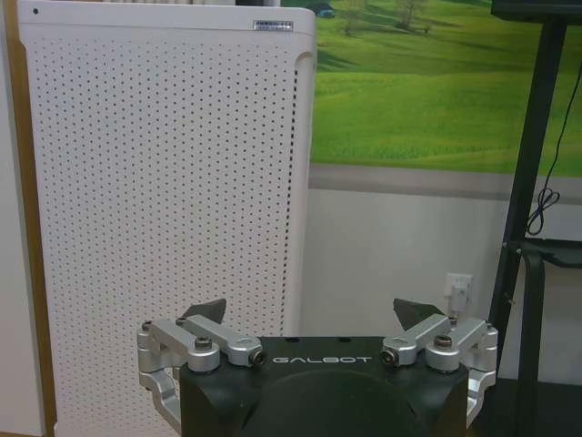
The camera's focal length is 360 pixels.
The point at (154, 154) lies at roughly 696mm from the camera.
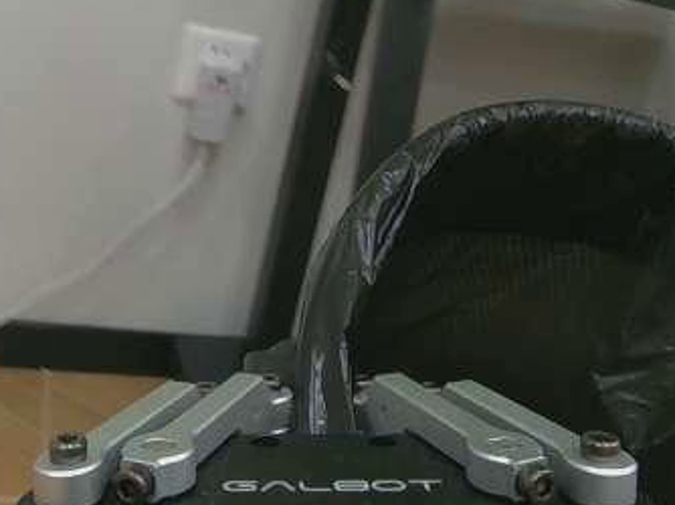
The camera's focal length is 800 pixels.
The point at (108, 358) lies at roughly 967mm from the camera.
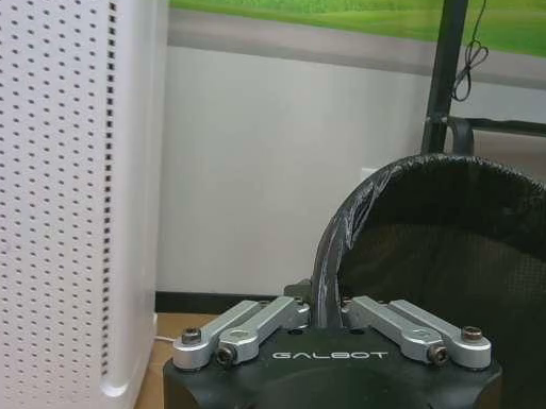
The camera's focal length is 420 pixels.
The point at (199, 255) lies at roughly 1135mm from the camera.
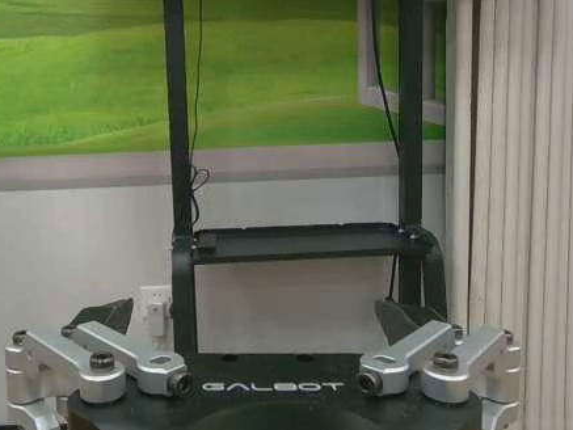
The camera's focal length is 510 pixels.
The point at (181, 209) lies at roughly 1132mm from the camera.
